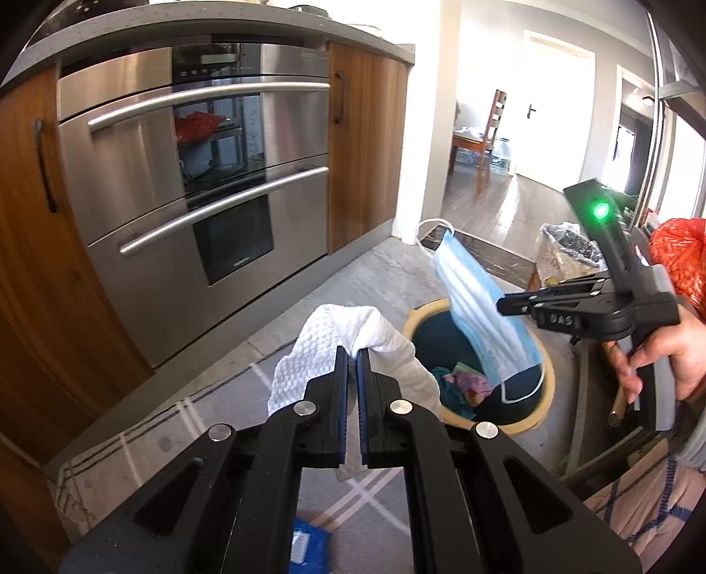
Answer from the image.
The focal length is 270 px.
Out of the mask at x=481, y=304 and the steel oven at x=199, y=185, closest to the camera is the mask.
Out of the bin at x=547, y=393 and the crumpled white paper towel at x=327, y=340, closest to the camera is the crumpled white paper towel.
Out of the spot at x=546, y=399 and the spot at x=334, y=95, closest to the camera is the spot at x=546, y=399.
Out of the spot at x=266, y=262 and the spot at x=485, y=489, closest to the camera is the spot at x=485, y=489.
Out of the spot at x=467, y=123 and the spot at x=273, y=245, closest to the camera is the spot at x=273, y=245.
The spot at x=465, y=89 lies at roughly 258.8 cm from the camera.
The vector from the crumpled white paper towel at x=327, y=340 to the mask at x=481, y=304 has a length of 20.6 cm.
